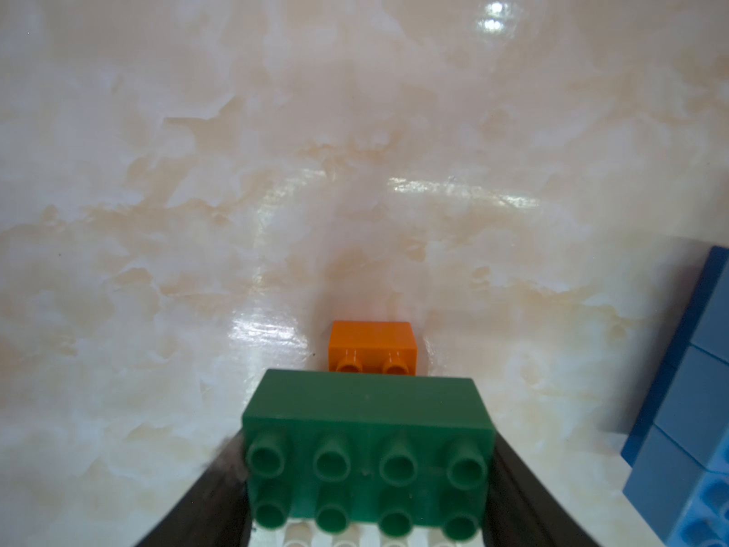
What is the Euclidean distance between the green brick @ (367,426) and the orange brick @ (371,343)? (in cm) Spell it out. four centimetres
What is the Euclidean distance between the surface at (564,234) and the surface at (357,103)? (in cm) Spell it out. nine centimetres
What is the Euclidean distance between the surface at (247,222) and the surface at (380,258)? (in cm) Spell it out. five centimetres
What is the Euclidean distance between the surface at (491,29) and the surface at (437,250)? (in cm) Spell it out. seven centimetres
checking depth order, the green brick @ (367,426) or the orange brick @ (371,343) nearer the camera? the green brick
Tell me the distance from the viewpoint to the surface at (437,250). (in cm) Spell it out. twelve centimetres
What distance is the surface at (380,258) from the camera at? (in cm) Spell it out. twelve centimetres
